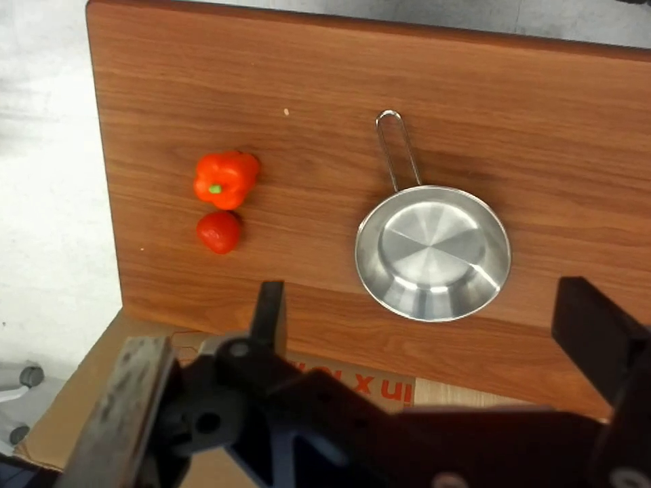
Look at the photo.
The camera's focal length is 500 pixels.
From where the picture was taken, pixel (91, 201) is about 1.434 m away.
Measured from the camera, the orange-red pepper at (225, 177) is 0.409 m away.
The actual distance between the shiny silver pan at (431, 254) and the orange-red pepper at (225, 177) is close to 0.197 m.
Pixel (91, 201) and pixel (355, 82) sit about 1.234 m from each other.
